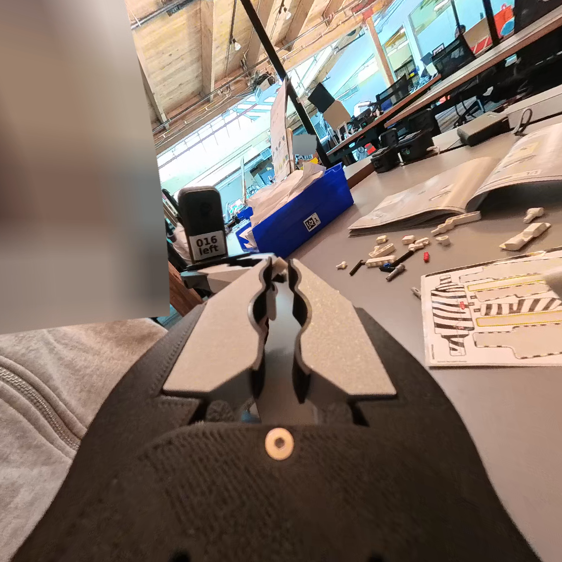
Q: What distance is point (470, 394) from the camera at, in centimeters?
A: 13.5 cm
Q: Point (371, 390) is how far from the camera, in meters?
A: 0.064 m
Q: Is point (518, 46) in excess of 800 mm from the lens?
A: yep
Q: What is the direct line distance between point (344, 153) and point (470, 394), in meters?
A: 3.180 m
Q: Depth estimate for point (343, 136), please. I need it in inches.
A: 115.8 in
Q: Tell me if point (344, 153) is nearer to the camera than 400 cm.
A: yep
